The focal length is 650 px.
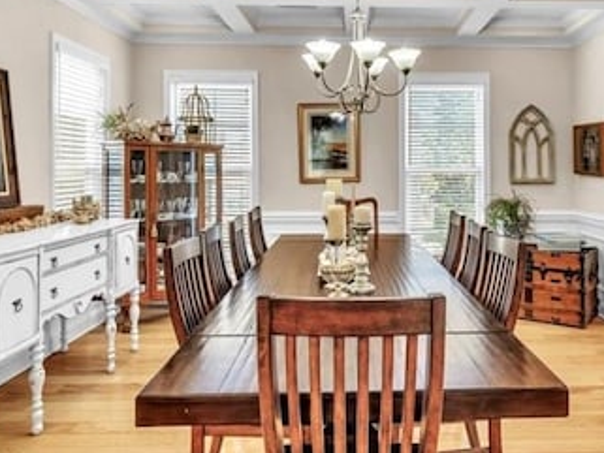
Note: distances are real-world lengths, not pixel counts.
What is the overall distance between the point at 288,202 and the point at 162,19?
2.07 metres

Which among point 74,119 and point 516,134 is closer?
point 74,119

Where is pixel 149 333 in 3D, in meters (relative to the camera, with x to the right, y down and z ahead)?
(-1.16, 0.81, 5.32)

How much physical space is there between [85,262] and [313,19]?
3253 millimetres

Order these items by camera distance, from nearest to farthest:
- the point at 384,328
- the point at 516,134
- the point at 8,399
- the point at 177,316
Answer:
1. the point at 384,328
2. the point at 177,316
3. the point at 8,399
4. the point at 516,134

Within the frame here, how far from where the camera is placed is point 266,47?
6.29 m

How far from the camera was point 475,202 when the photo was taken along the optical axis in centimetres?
631

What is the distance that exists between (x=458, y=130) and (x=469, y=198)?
676 mm

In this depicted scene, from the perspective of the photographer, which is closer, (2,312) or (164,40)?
(2,312)

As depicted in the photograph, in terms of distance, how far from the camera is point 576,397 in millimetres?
3629

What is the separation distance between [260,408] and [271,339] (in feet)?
0.62

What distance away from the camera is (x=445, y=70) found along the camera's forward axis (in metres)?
6.18

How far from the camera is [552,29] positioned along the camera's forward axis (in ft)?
19.5

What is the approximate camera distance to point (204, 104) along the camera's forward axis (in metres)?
6.34

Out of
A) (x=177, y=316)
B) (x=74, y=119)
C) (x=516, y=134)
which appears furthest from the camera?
(x=516, y=134)

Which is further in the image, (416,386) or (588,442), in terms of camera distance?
(588,442)

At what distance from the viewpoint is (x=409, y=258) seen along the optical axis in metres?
3.48

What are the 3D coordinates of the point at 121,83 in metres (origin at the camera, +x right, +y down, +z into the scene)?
(-1.63, -1.32, 6.11)

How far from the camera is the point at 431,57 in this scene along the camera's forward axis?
20.3 ft

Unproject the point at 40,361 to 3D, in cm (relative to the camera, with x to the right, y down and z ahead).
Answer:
(-125, 64, 340)

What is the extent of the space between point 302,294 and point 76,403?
1866 mm

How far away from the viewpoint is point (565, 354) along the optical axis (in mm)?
4471

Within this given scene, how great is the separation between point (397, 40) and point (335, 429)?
17.1ft
